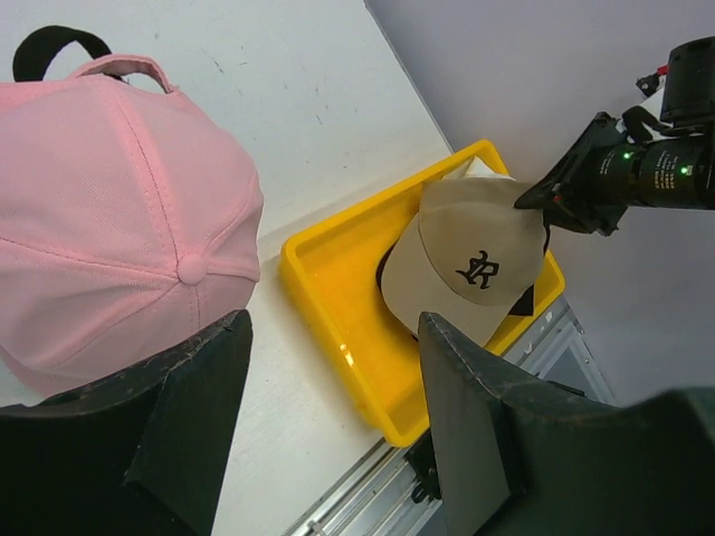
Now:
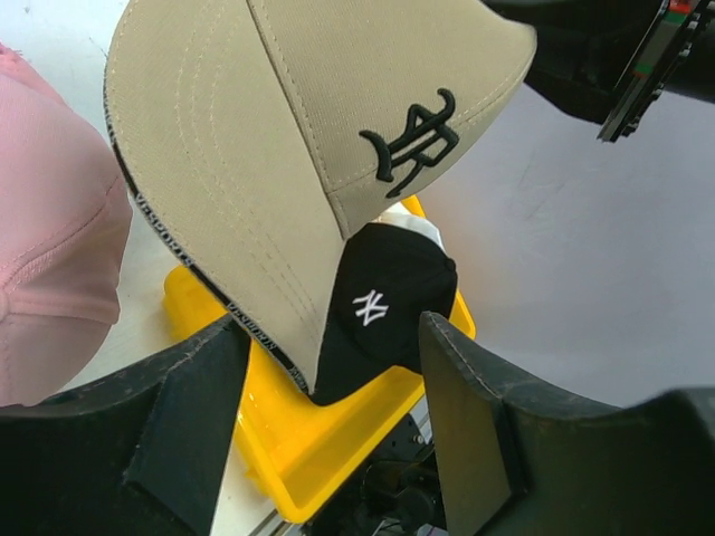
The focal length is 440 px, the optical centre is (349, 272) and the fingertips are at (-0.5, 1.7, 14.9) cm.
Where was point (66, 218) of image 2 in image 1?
[231, 206]
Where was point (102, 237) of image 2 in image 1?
[249, 217]
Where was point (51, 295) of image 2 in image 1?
[227, 260]
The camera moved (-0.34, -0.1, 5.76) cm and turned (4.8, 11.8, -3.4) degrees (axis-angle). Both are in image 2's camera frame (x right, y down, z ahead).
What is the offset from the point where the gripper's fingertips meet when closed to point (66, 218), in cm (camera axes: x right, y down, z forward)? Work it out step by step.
In image 1: (231, 206)
Lens distortion: small
Without the rotation = (231, 206) rotated by (-4.8, -11.8, 3.4) degrees = (132, 229)
Disparity in x = 132 − 66 = 66 px
Pixels from centre = 132 − 349 = -217 px
Depth = (focal length × move right − pixels from centre × move ahead) ÷ disparity = (440 × (-0.34) − (-217) × 5.76) ÷ 66 = (-149.6 − (-1249.92)) ÷ 66 = 1100.32 ÷ 66 = 16.7 cm
Right of the camera ≈ -10.9 cm
Down from the camera ≈ -2.1 cm
Offset = (right, down, depth) − fingertips = (-10.9, -2.1, 16.7) − (-0.5, 1.7, 14.9) = (-10.4, -3.8, 1.8) cm
Is that point where the fingertips would close? no
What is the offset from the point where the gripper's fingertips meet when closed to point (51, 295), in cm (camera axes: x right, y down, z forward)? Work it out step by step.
In image 1: (227, 260)
Lens distortion: small
Without the rotation = (227, 260) rotated by (-4.8, -11.8, 3.4) degrees = (122, 287)
Disparity in x = 122 − 51 = 71 px
Pixels from centre = 122 − 349 = -227 px
Depth = (focal length × move right − pixels from centre × move ahead) ÷ disparity = (440 × (-0.34) − (-227) × 5.76) ÷ 71 = (-149.6 − (-1307.52)) ÷ 71 = 1157.92 ÷ 71 = 16.3 cm
Right of the camera ≈ -11.2 cm
Down from the camera ≈ 0.9 cm
Offset = (right, down, depth) − fingertips = (-11.2, 0.9, 16.3) − (-0.5, 1.7, 14.9) = (-10.7, -0.8, 1.4) cm
Is that point where the fingertips would close? no
